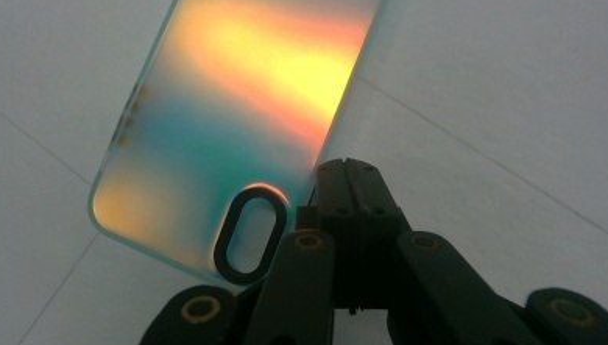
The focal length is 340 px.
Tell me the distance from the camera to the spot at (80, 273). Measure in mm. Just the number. 133
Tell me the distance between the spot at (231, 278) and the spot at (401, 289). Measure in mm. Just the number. 50
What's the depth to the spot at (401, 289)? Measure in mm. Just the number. 68
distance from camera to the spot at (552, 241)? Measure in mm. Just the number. 110
